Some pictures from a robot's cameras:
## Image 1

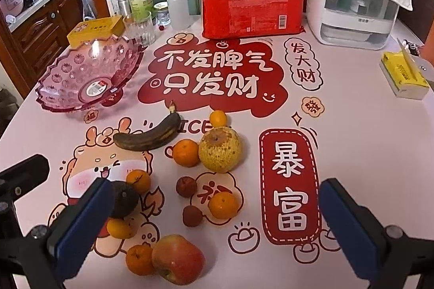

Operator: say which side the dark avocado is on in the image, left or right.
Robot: left
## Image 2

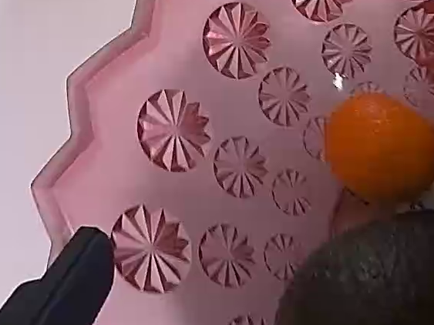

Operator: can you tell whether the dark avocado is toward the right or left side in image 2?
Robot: right
